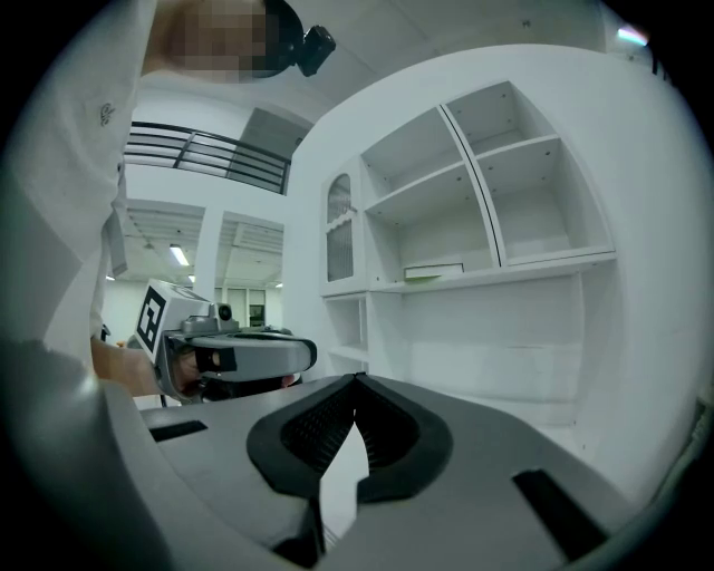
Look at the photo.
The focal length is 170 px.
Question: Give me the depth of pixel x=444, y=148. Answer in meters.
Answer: 0.59 metres

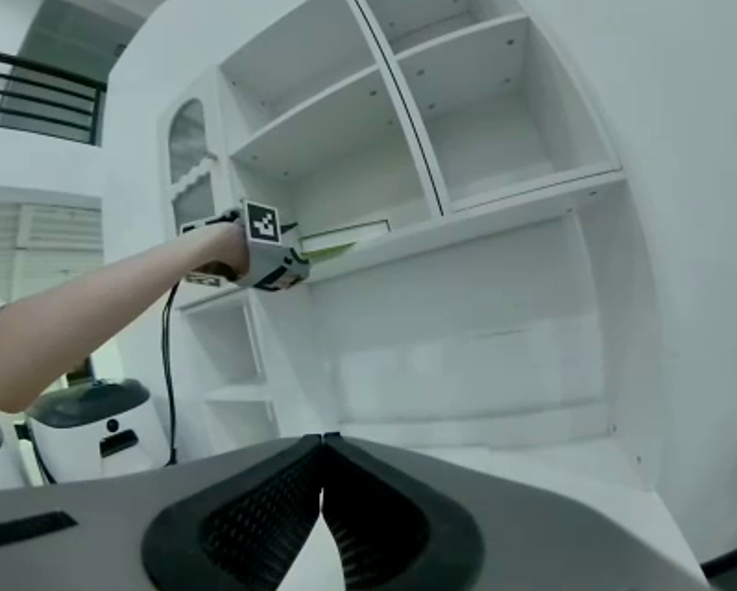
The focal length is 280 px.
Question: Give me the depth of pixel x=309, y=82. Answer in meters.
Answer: 0.72 metres

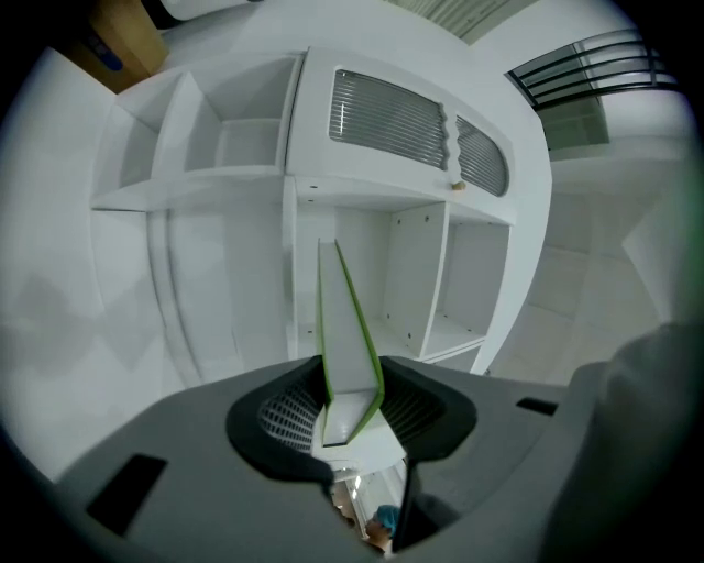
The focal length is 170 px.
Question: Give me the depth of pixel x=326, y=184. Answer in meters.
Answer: 0.27 metres

